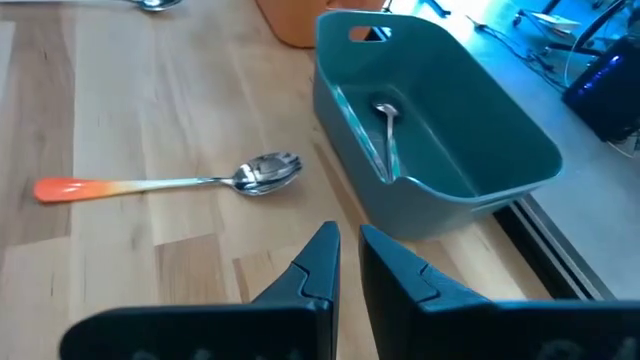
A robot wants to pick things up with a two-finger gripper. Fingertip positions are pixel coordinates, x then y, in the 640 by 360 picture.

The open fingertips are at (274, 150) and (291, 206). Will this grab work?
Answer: Yes

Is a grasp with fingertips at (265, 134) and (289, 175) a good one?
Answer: No

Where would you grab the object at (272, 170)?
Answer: [[257, 153], [273, 206]]

